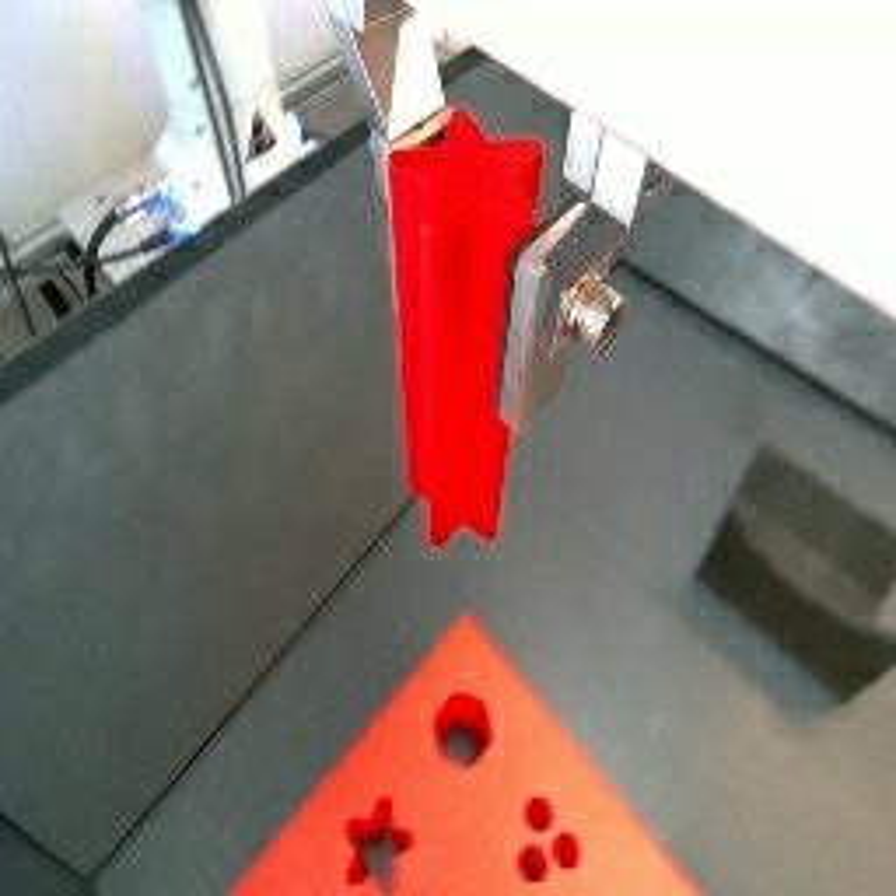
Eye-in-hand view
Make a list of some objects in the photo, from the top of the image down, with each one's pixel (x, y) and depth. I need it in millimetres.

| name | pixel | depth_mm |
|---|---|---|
| dark gray block | [799, 558] | 443 |
| red board with holes | [467, 782] | 326 |

